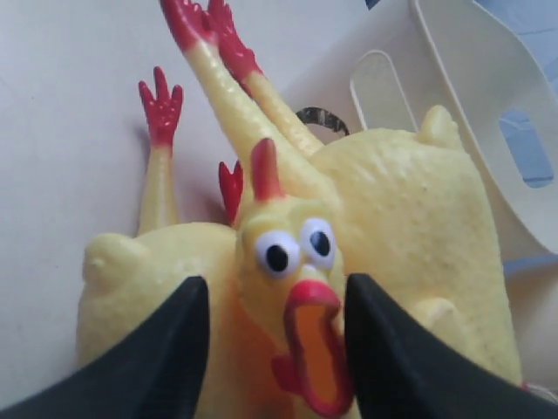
claw alignment to the red feet at (163, 109) (inches; count left and down as positive): 2.4, -1.2
claw alignment to the smaller chicken at (272, 272) (inches; use signs: + is left and down): 0.0, -0.6
axial distance tip to the red feet at (163, 109) (inches): 5.4
